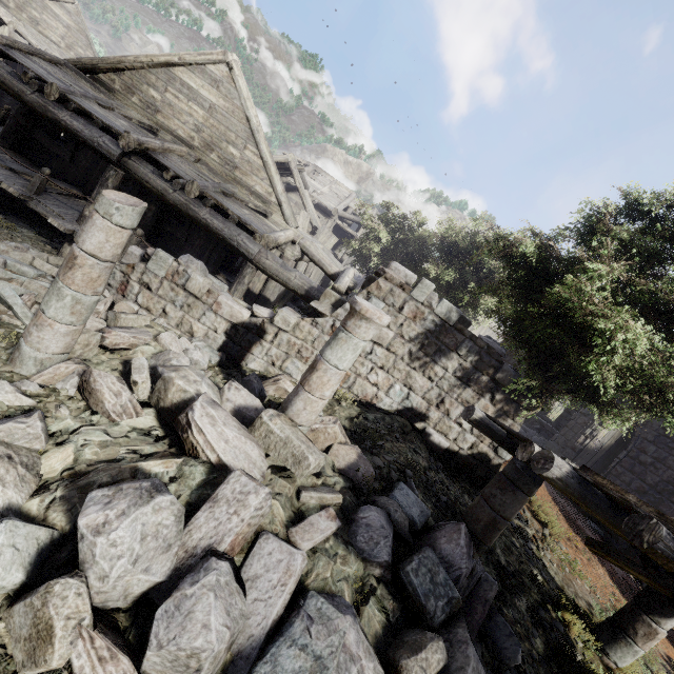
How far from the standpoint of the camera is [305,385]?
187 inches

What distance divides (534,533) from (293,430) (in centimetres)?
720

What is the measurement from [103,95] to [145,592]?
44.2 ft

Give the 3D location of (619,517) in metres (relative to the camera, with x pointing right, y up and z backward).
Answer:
(3.23, -2.07, -3.85)

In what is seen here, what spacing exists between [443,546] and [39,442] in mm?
4991

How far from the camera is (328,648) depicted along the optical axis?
273 cm

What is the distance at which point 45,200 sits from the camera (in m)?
8.87

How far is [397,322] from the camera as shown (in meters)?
7.28

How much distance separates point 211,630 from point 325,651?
3.19ft

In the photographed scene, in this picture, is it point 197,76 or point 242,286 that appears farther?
point 197,76

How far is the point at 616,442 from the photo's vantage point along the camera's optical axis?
1393 cm

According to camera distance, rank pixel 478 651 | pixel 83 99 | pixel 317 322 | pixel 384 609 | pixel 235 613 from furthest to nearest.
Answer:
1. pixel 83 99
2. pixel 317 322
3. pixel 478 651
4. pixel 384 609
5. pixel 235 613

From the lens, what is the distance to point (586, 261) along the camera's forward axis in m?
6.62

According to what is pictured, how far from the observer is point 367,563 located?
3.88 meters

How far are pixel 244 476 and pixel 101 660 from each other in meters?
1.56

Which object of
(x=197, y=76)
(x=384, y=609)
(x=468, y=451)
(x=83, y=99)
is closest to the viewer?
(x=384, y=609)

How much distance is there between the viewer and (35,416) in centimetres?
364

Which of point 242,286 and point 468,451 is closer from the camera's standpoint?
point 468,451

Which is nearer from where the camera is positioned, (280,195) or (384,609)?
(384,609)

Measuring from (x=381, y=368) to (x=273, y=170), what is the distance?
24.6ft

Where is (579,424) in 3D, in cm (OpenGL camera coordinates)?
(1057, -383, -1467)

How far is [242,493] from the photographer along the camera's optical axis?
3.36 metres

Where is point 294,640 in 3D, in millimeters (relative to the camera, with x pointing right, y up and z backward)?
(-345, -2456, -2725)
